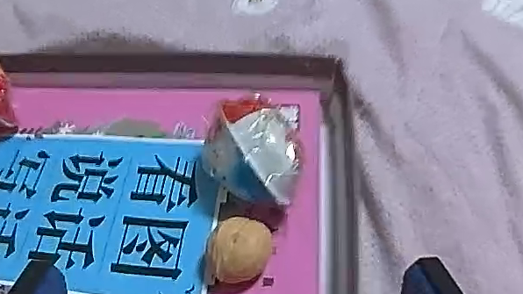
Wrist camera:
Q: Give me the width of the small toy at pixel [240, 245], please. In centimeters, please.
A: It measures about 3.2 centimeters.
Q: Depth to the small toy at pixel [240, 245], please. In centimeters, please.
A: Somewhere near 25.6 centimeters.
